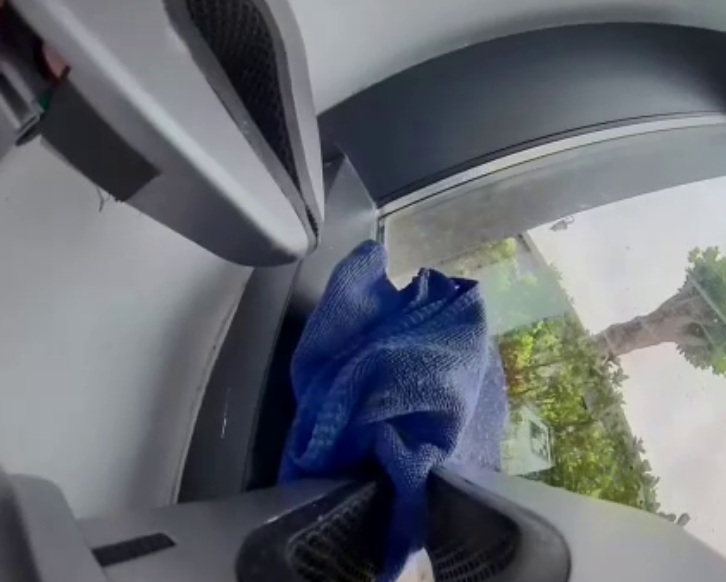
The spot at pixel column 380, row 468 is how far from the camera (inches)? The camera sees the spot at pixel column 380, row 468 at a depth of 3.3 inches.
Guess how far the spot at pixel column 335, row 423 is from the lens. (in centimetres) The camera is separated from the spot at pixel column 335, row 423 by 8.7 centimetres.
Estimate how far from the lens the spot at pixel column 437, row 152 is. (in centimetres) In this image, the depth of the spot at pixel column 437, row 152 is roughly 26.2 centimetres.
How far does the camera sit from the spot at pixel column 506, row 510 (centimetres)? The estimated depth of the spot at pixel column 506, row 510 from the camera is 4.7 centimetres.
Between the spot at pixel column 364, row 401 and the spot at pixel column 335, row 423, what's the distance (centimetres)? The distance separating the spot at pixel column 364, row 401 and the spot at pixel column 335, row 423 is roughly 1.4 centimetres.
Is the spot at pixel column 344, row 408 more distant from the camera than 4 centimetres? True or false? True.
